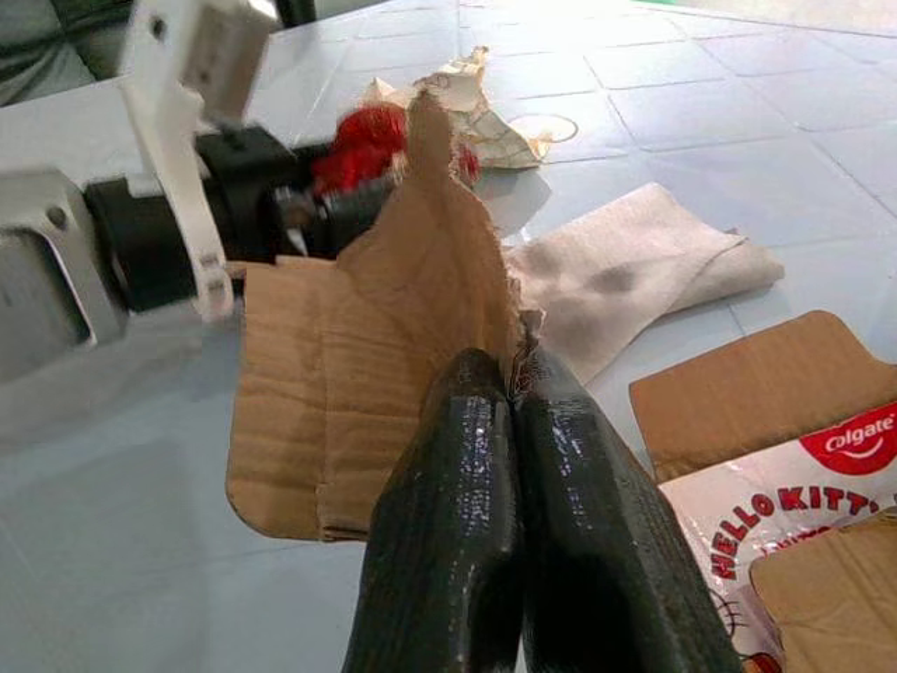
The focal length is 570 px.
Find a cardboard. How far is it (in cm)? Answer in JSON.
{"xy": [799, 377], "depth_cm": 16.1}
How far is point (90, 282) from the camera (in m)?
0.174
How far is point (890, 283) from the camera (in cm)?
23.7
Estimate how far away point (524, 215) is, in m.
0.290
